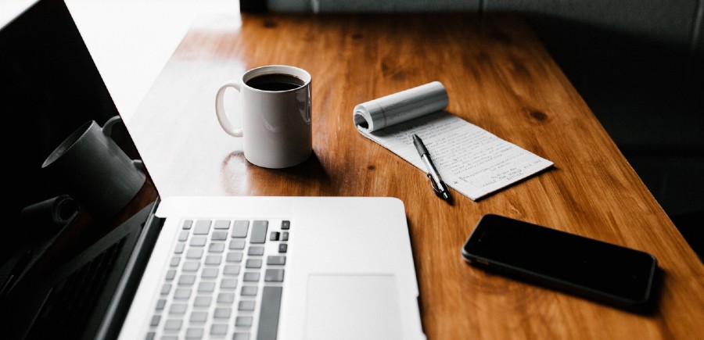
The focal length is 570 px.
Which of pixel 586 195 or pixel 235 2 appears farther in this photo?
pixel 235 2

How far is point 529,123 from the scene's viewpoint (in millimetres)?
921

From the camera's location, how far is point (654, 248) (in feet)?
2.10

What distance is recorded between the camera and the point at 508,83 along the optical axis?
3.48 ft

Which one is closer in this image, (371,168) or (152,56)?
(371,168)

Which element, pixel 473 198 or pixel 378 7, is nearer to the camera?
pixel 473 198

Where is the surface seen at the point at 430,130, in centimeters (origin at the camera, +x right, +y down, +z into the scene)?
(12, -6, 89)

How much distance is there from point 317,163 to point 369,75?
0.33 m

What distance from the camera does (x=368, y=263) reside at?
60 centimetres

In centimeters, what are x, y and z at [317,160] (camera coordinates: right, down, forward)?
(-5, -1, 81)

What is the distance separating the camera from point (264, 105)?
0.73 meters

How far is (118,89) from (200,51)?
0.58m

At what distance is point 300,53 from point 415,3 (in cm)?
40

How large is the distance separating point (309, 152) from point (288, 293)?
288 millimetres

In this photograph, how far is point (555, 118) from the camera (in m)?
0.93

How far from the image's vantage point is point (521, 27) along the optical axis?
133 centimetres

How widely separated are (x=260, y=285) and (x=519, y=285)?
0.26 m

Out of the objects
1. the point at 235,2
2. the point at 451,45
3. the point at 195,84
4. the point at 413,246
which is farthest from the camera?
the point at 235,2

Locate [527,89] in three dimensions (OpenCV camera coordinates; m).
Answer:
(0.32, -0.15, 1.04)

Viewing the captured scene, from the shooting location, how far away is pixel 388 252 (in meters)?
0.62

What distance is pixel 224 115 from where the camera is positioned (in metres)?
0.82

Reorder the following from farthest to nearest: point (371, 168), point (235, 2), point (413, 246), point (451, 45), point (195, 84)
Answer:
point (235, 2) > point (451, 45) > point (195, 84) > point (371, 168) > point (413, 246)

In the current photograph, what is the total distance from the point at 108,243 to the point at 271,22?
0.86 m
